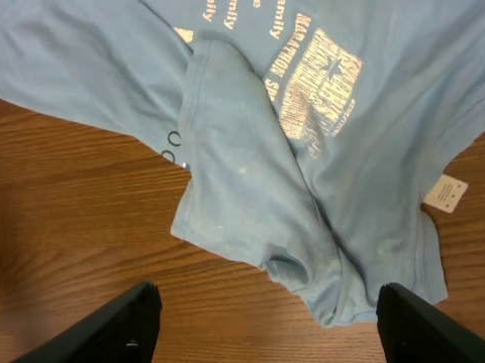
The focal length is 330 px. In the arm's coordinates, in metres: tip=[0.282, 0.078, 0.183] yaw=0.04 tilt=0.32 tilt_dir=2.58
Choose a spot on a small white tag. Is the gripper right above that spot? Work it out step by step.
Small white tag: at (443, 198)
Spot straight below the gripper: (330, 167)
Gap right in the picture: about 0.088 m
Gap up in the picture: about -0.020 m
Picture right, in the arm's axes = (cos(yaw), sin(yaw)) = (cos(0.04), sin(0.04)) = (0.999, 0.040)
Picture up, in the arm's axes = (-sin(yaw), cos(yaw)) = (-0.040, 0.999)
Move = gap right * picture right + gap up * picture up = 0.088 * (0.999, 0.040) + (-0.020) * (-0.040, 0.999) = (0.089, -0.016) m
New position = tip + move = (0.282, 0.078) + (0.089, -0.016) = (0.371, 0.062) m
Length of the move = sqrt(0.089^2 + (-0.016)^2) = 0.090 m
Lined up (within 0.02 m)? 0.090 >= 0.02, so no
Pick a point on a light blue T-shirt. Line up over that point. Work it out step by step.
Light blue T-shirt: at (314, 101)
Spot straight below the gripper: (330, 167)
Gap right in the picture: about -0.016 m
Gap up in the picture: about 0.054 m
Picture right, in the arm's axes = (cos(yaw), sin(yaw)) = (cos(0.04), sin(0.04)) = (0.999, 0.040)
Picture up, in the arm's axes = (-sin(yaw), cos(yaw)) = (-0.040, 0.999)
Move = gap right * picture right + gap up * picture up = -0.016 * (0.999, 0.040) + 0.054 * (-0.040, 0.999) = (-0.018, 0.053) m
New position = tip + move = (0.282, 0.078) + (-0.018, 0.053) = (0.264, 0.131) m
Length of the move = sqrt((-0.018)^2 + 0.053^2) = 0.056 m
Already lined up (within 0.02 m)? 0.056 >= 0.02, so no
